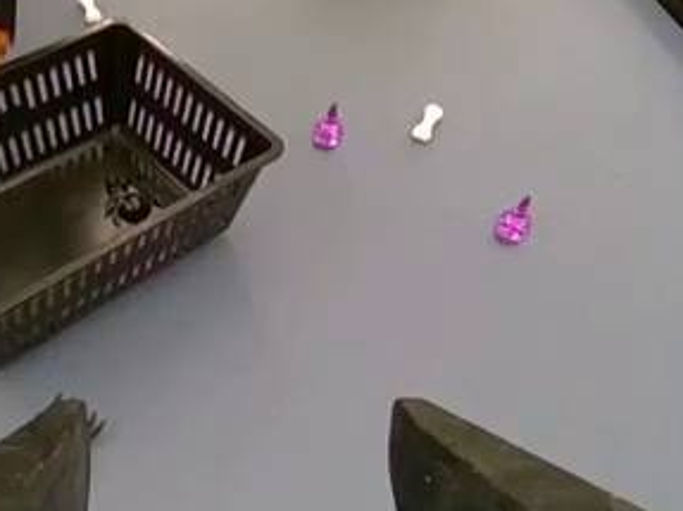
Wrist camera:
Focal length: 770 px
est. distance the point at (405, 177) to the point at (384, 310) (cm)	8.4
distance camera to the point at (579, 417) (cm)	32.9
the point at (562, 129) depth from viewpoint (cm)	44.7
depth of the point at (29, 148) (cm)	33.9
